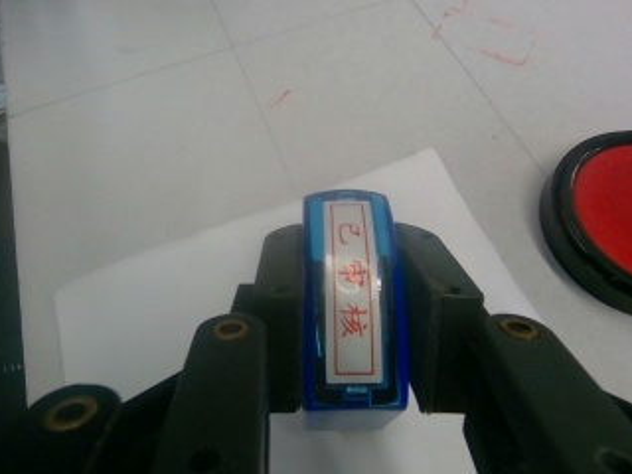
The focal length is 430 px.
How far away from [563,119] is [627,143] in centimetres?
2.8

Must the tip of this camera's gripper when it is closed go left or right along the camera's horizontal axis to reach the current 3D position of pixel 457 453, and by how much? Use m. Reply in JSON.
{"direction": "right", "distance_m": 0.034}

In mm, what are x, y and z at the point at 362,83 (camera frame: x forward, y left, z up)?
(190, -20, 68)

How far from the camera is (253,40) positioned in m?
0.20

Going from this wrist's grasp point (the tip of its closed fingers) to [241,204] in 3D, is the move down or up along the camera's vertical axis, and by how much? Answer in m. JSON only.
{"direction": "up", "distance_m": 0.021}

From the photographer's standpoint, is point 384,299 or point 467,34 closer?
point 384,299

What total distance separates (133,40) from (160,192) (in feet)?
0.30

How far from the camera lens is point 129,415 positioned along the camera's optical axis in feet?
0.20

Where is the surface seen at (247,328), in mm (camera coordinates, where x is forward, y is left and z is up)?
(71, 11, -15)

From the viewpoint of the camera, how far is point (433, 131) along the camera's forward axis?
177mm

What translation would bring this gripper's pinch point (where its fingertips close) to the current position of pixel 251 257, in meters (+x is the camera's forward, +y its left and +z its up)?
(0.042, 0.030, 0.001)

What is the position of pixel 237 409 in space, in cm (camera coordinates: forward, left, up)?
(5.4, 1.0, -2.2)

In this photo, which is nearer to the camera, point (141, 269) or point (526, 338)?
point (526, 338)

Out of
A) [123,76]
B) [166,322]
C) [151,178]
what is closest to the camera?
[166,322]

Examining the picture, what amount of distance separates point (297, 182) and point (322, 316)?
0.301 ft

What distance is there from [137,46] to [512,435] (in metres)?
0.22

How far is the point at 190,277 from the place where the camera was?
0.15 m

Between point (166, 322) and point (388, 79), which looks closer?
point (166, 322)

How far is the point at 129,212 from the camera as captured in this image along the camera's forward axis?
16.5cm

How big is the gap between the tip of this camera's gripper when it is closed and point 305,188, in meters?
0.06

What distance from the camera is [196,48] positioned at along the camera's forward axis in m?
0.20

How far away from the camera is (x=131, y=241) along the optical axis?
160 millimetres

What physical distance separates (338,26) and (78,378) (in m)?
0.18

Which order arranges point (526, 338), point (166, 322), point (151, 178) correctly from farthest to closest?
point (151, 178) → point (166, 322) → point (526, 338)

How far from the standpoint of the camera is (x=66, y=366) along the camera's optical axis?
0.14 meters

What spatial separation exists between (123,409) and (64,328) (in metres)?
0.10

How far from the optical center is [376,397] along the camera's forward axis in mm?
83
